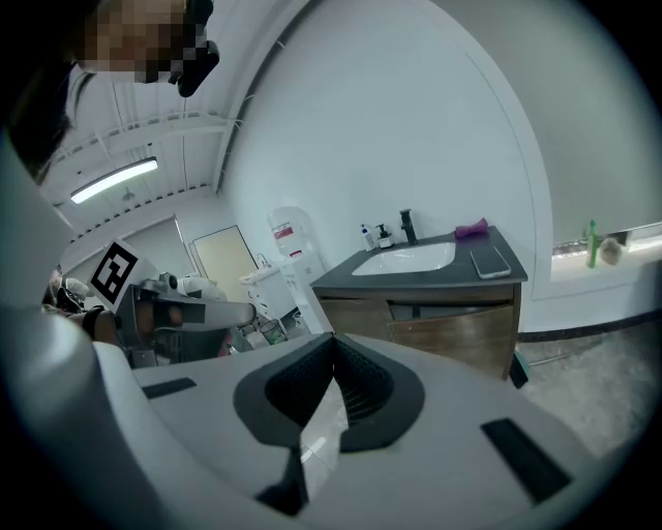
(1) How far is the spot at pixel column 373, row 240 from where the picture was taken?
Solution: 99.0 cm.
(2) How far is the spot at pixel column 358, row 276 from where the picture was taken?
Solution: 66.4 cm.
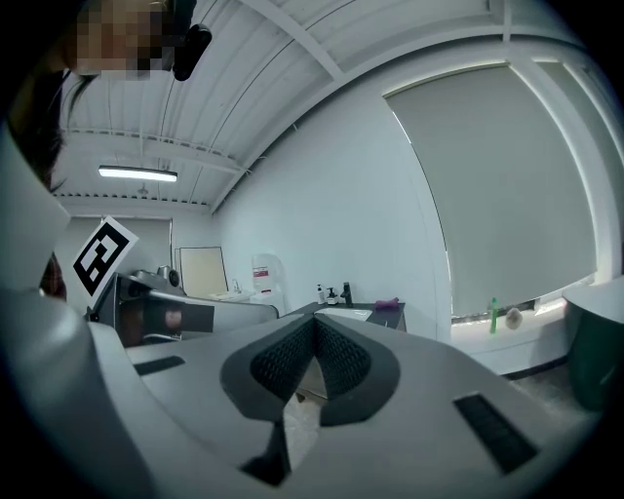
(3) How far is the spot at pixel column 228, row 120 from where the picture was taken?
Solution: 138.5 cm.
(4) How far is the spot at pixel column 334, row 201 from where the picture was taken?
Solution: 123.2 cm.
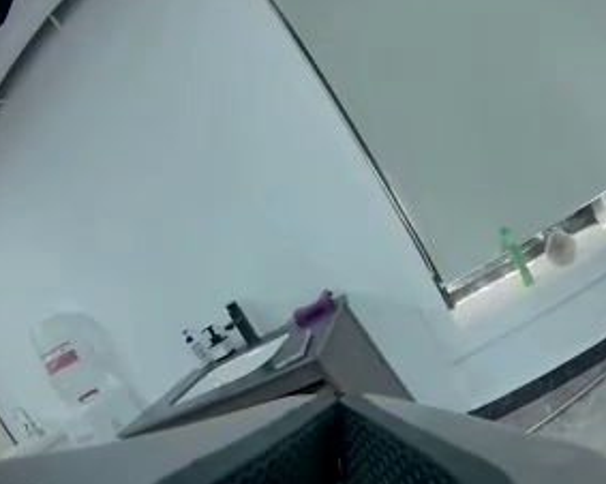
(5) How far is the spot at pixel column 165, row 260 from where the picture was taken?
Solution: 136.8 cm.
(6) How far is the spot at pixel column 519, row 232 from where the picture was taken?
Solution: 110.2 cm.
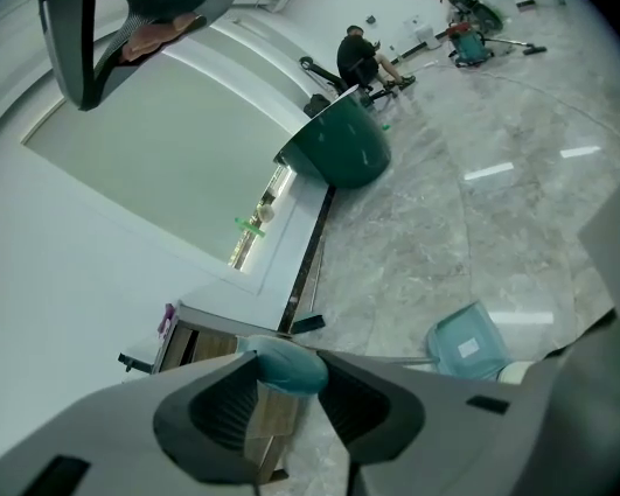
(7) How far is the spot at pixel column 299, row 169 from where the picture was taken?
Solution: 125.0 cm.
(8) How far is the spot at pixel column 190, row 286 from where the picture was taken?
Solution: 84.0 cm.
